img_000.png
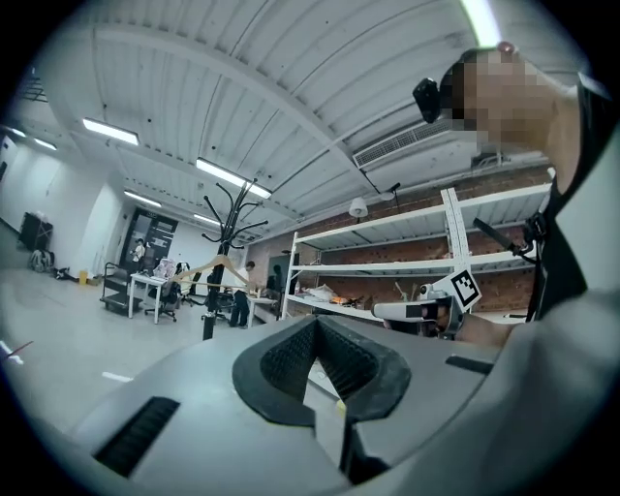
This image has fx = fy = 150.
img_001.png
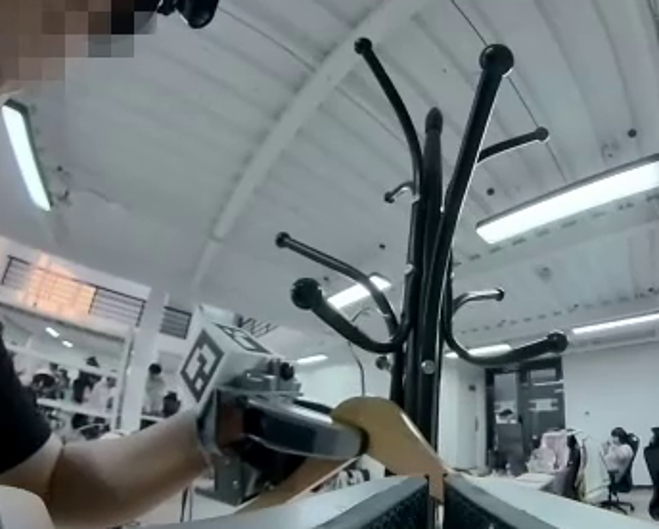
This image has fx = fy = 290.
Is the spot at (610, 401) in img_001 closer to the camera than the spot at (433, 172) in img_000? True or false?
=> False.
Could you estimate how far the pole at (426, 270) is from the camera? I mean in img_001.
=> 26 centimetres.
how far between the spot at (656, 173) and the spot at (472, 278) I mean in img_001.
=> 193 centimetres.
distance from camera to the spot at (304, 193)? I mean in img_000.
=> 273 centimetres.
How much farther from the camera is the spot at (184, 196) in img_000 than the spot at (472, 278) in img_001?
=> 48 centimetres.
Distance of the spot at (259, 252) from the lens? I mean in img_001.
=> 329 centimetres.
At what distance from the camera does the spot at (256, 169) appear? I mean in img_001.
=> 193 centimetres.
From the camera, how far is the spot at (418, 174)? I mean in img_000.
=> 141 centimetres.
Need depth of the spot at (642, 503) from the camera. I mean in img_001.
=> 145 centimetres.
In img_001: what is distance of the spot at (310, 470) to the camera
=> 19 centimetres.
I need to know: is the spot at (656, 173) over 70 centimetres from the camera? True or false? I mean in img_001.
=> True.
